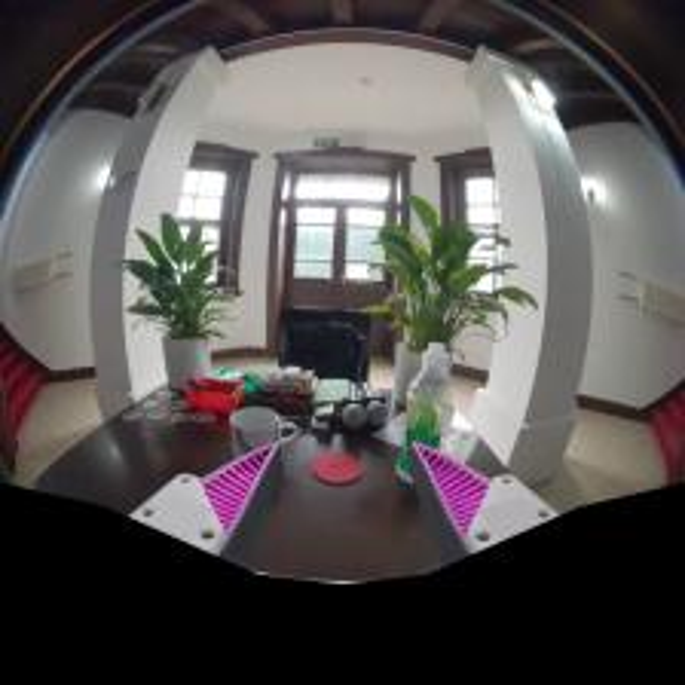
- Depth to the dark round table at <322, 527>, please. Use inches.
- 11.8 inches
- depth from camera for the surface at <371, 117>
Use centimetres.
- 231.3 centimetres
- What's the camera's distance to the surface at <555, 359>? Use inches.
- 39.0 inches
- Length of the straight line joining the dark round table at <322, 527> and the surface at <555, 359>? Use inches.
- 50.2 inches
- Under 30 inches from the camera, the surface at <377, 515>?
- yes
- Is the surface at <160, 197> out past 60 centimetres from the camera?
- yes
